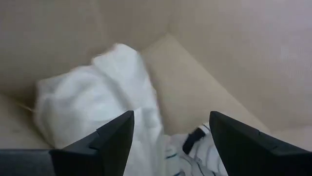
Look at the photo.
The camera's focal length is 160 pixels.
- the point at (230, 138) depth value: 7.9 cm
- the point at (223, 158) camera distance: 8.7 cm
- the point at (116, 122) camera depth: 8.2 cm
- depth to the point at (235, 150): 7.5 cm
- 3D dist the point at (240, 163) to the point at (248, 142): 1.3 cm
